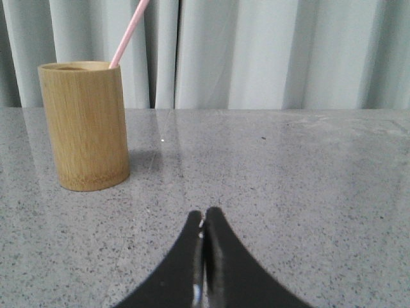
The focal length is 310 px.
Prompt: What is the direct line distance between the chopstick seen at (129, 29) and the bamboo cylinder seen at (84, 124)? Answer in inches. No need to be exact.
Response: about 4 in

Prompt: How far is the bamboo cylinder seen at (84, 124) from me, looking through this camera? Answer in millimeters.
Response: about 313 mm

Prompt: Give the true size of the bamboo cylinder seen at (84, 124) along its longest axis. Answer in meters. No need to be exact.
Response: about 0.15 m

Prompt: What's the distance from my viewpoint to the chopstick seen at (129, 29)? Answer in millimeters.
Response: about 332 mm

